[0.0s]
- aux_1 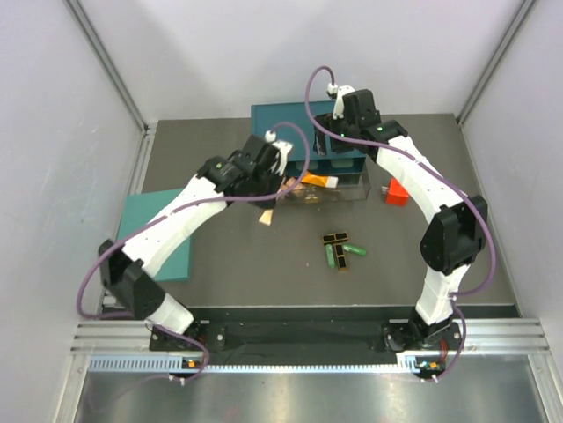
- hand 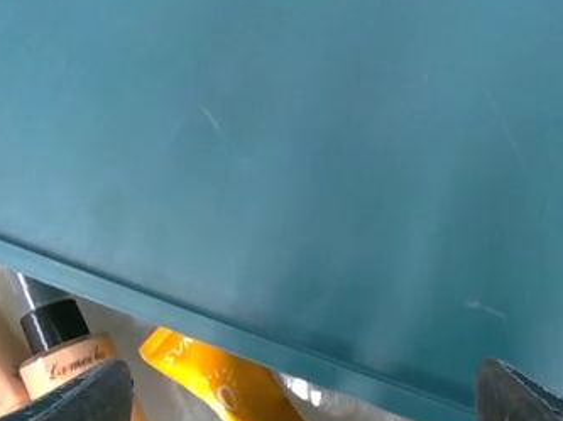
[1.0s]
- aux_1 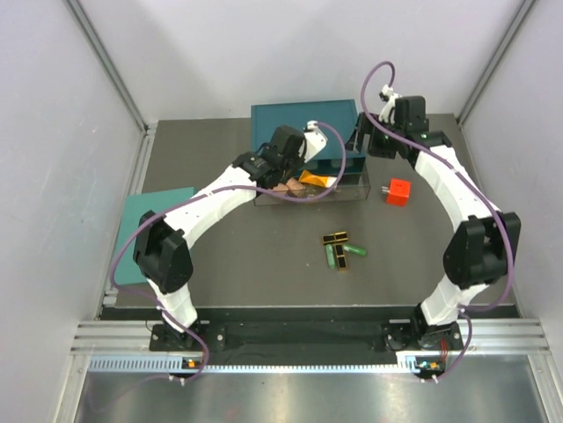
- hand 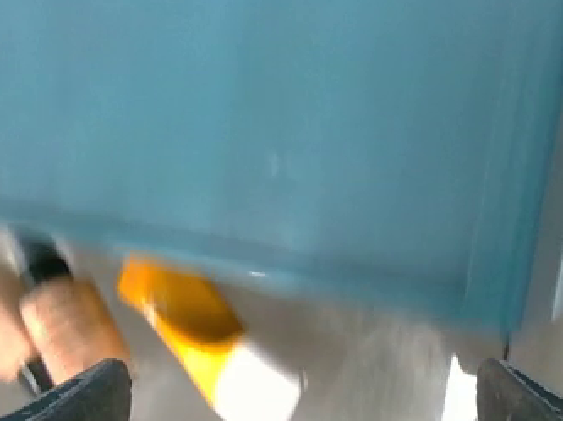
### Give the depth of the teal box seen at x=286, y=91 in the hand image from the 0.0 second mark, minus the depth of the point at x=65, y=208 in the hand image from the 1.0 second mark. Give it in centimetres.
-4.8 cm

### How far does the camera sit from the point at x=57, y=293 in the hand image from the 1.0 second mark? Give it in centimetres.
30.8 cm

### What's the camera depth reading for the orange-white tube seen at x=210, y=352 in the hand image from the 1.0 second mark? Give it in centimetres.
25.9 cm

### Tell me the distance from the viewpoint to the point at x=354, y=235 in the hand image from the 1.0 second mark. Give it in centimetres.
19.2 cm

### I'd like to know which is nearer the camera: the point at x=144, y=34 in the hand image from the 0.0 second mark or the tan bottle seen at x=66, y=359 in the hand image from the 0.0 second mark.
the point at x=144, y=34 in the hand image from the 0.0 second mark

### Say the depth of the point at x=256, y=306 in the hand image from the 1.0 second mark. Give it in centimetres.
30.3 cm

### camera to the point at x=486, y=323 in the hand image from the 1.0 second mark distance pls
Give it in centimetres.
16.8 cm

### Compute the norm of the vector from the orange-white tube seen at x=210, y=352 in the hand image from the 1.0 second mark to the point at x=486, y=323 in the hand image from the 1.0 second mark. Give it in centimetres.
12.5 cm

